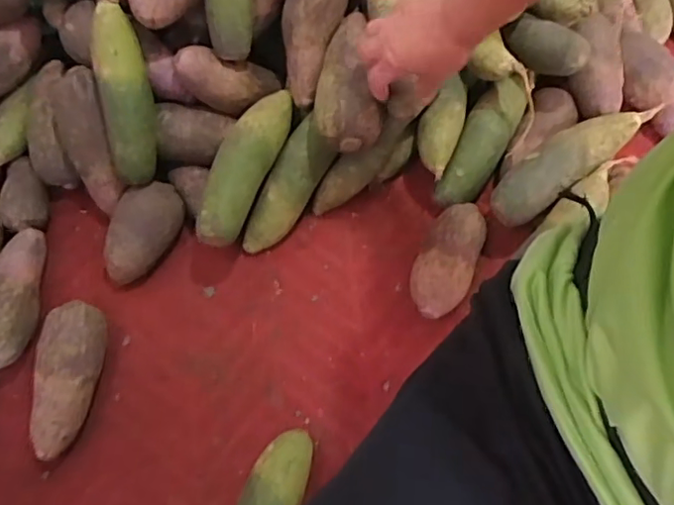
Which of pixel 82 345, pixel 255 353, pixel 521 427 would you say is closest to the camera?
pixel 521 427

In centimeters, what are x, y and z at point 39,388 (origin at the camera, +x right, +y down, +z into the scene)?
(-31.4, 14.4, 59.6)

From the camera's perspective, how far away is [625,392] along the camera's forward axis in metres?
0.243

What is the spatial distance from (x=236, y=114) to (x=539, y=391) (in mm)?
524

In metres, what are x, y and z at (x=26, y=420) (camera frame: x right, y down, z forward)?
(-0.346, 0.187, 0.628)

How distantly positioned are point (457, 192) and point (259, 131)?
24.3 centimetres

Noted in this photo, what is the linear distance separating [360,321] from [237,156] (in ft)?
0.788

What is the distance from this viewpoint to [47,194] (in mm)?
715

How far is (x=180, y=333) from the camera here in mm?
666

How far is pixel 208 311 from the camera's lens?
674 mm

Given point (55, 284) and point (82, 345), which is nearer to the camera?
point (82, 345)

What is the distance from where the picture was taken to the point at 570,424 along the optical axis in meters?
0.279

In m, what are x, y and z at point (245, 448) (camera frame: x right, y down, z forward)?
(-0.101, 0.215, 0.620)

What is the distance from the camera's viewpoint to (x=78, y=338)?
1.954 ft

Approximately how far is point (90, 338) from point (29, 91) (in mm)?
331

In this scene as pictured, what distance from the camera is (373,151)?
66.9 centimetres

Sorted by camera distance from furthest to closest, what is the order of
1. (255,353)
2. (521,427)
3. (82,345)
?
1. (255,353)
2. (82,345)
3. (521,427)

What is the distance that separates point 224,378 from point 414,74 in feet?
1.279

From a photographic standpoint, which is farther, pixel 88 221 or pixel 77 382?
pixel 88 221

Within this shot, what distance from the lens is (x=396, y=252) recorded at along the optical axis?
0.702 m

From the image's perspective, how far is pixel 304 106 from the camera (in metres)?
0.681

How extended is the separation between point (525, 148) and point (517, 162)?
28 millimetres
